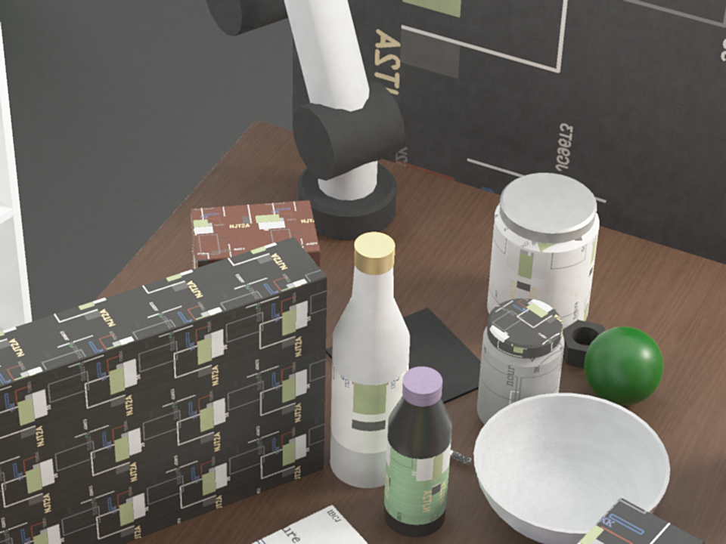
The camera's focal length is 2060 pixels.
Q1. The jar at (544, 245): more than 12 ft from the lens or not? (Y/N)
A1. N

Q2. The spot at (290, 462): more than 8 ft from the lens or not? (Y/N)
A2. N

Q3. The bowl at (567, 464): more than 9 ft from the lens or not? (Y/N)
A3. N

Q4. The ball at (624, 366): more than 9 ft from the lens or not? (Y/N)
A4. N

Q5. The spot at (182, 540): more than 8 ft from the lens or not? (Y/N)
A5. N

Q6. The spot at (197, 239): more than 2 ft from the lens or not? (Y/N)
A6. Y

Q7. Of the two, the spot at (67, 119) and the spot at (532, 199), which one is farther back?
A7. spot at (67, 119)

